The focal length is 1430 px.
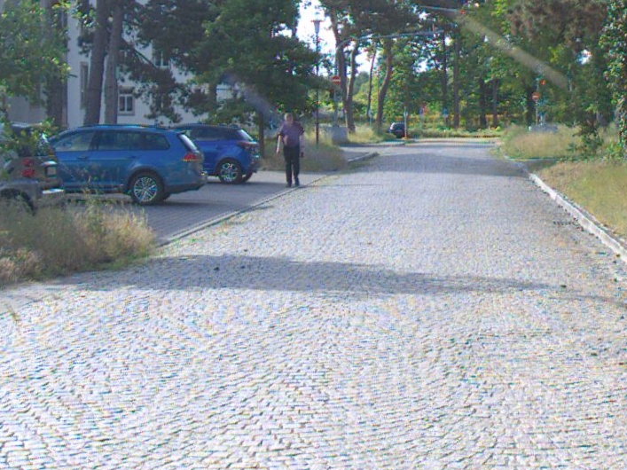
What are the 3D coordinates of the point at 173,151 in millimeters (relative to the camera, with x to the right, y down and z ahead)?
(-2715, -1563, 28273)

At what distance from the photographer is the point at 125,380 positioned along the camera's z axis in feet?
29.1

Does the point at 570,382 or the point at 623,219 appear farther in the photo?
the point at 623,219

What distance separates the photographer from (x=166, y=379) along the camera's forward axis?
347 inches

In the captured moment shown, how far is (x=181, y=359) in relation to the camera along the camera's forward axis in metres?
9.55

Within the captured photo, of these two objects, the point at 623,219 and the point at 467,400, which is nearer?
the point at 467,400

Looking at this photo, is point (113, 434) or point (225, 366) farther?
point (225, 366)

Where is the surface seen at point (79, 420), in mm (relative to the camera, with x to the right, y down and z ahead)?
(-1193, 902, 7598)

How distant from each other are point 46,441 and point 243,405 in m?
1.23

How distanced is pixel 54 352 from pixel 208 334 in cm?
116

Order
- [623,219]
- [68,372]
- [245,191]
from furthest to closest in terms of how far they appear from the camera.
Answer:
[245,191], [623,219], [68,372]

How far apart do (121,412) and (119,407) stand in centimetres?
15

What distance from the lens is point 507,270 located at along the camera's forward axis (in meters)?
15.0

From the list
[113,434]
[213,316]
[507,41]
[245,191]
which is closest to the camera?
[113,434]

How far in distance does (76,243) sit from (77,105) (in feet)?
186

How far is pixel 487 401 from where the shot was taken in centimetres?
780

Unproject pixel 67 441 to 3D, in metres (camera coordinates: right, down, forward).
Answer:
(-1.17, 0.94, 7.12)

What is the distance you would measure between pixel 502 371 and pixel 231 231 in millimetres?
13270

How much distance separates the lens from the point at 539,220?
23215mm

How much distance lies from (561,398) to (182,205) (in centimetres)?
2098

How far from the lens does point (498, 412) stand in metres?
7.58

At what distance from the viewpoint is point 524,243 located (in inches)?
723

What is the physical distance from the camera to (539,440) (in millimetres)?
6972
